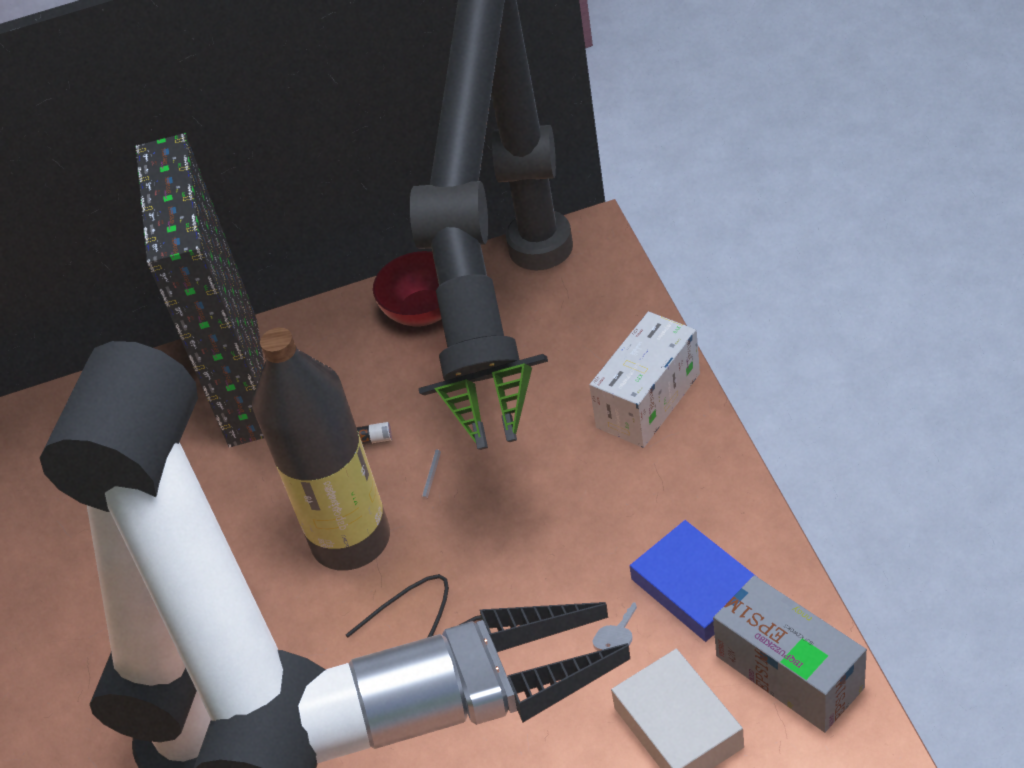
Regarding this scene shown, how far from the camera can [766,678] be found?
143.6cm

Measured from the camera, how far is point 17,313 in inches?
74.78

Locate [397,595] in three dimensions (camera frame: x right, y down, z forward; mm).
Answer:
(-118, 218, 1584)

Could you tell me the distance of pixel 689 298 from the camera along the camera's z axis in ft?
8.909

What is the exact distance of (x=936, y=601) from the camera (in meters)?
2.240

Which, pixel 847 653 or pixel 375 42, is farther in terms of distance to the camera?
pixel 375 42

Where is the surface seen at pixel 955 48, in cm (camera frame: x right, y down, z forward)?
(88.4, -66.9, 306.8)

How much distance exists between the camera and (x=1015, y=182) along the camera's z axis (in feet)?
9.159

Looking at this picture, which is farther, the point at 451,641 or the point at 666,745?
the point at 666,745

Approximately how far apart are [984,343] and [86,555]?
1542mm

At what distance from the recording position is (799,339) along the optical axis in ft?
8.578

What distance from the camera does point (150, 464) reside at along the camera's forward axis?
3.511 feet

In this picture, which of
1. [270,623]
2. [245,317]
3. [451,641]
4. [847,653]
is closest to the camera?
[451,641]

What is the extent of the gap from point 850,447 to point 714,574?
0.992 m

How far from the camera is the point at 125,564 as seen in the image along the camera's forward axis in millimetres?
1195

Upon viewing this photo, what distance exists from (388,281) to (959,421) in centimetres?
106.0

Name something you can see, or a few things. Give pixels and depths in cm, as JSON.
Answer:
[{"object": "bottle", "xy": [319, 455], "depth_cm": 148.1}]

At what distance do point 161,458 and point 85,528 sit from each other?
0.676m
